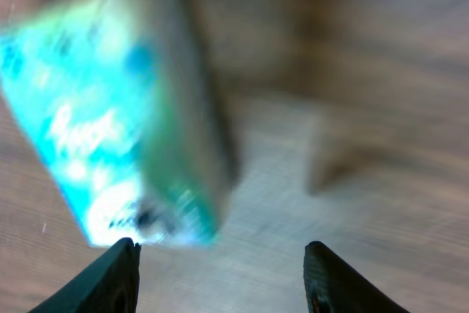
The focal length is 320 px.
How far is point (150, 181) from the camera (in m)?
0.086
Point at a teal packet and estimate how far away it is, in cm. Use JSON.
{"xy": [94, 62], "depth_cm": 7.4}
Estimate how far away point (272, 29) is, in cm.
8.7
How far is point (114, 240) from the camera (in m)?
0.098
